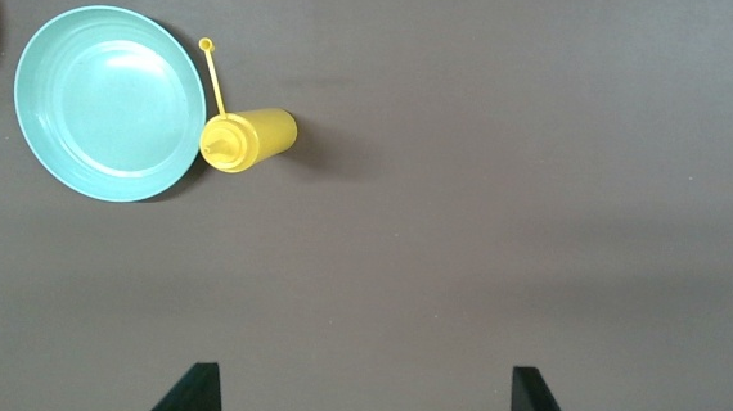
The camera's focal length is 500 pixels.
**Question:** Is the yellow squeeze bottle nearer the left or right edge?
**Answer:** Left

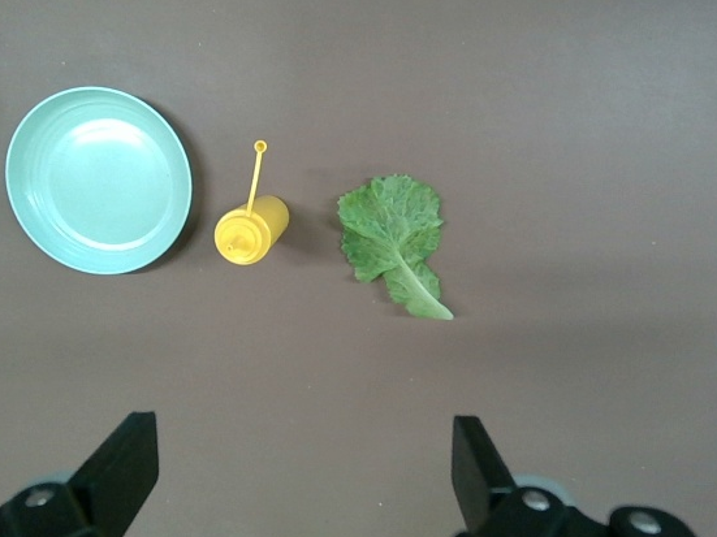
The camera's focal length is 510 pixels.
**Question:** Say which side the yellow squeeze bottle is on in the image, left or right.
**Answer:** Left

